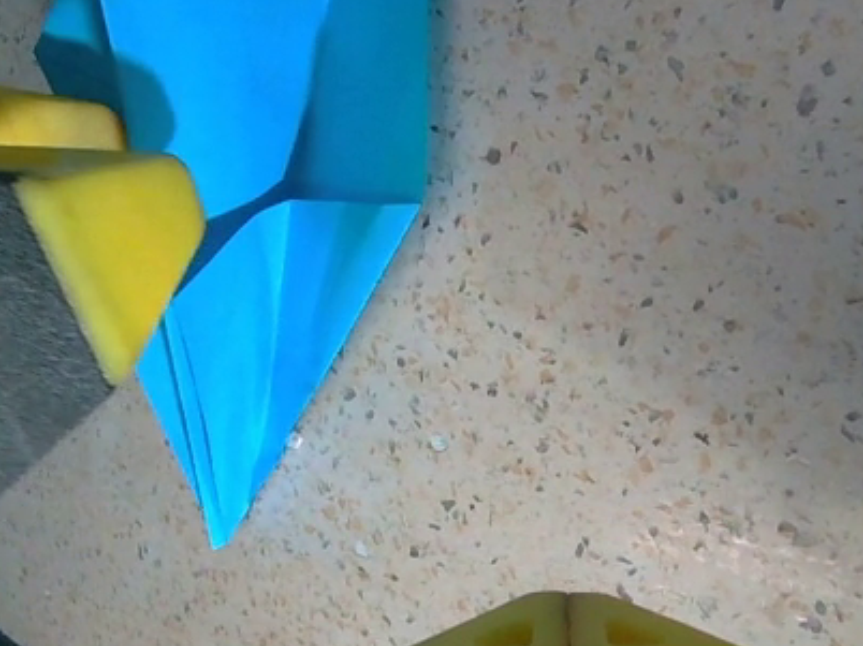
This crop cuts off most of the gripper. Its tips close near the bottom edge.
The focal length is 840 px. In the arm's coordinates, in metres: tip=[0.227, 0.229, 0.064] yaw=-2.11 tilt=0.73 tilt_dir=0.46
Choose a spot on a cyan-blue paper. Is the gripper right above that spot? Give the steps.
Cyan-blue paper: pixel (243, 1)
Where the gripper would land: (775, 512)
Error right in the picture: about -0.108 m
Error up in the picture: about 0.095 m
Picture right, in the arm's axes = (cos(yaw), sin(yaw)) = (cos(-2.11), sin(-2.11)) = (-0.513, -0.858)
Picture up, in the arm's axes = (-sin(yaw), cos(yaw)) = (0.858, -0.513)
Move = error right * picture right + error up * picture up = -0.108 * (-0.513, -0.858) + 0.095 * (0.858, -0.513) = (0.137, 0.044) m
Goal = tip + move = (0.227, 0.229) + (0.137, 0.044) = (0.364, 0.273) m
Length of the move = sqrt(0.137^2 + 0.044^2) = 0.144 m
Lined up (within 0.02 m)? 0.144 >= 0.02, so no
